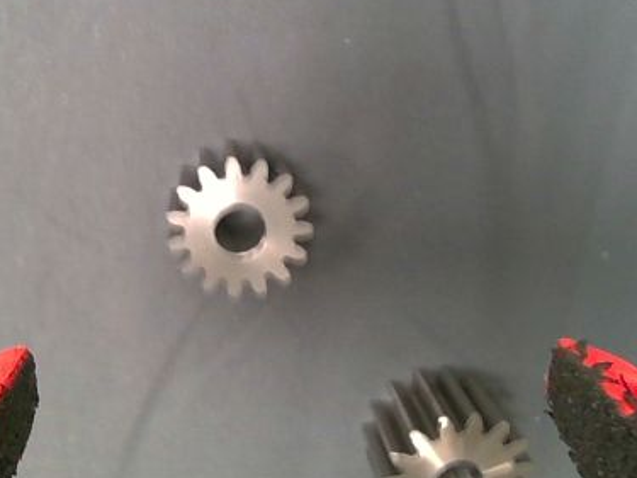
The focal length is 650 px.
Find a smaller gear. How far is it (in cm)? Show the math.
Position in the image: (240, 228)
Edge pixels: (176, 230), (308, 222)
Size in pixels = √((308 − 176)² + (230 − 222)²) = 132 px
Physical size ≈ 3.9 cm
Depth = focal length × physical size ÷ size in pixels = 650 × 3.9 ÷ 132 = 19.2 cm
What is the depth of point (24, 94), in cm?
20.1
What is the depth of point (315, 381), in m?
0.229
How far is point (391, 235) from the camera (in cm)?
21.4
